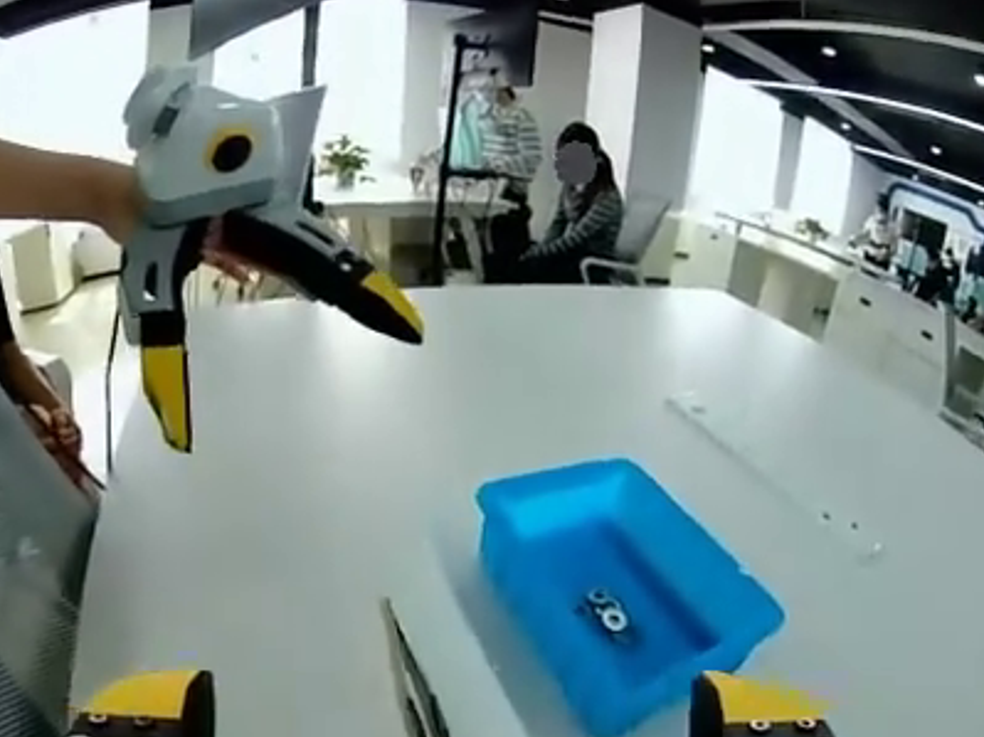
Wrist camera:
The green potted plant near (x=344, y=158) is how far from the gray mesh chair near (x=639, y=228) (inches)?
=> 72.0 inches.
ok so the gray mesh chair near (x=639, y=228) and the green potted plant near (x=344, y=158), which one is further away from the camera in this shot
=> The green potted plant.
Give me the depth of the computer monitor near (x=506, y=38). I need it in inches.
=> 58.4 inches.
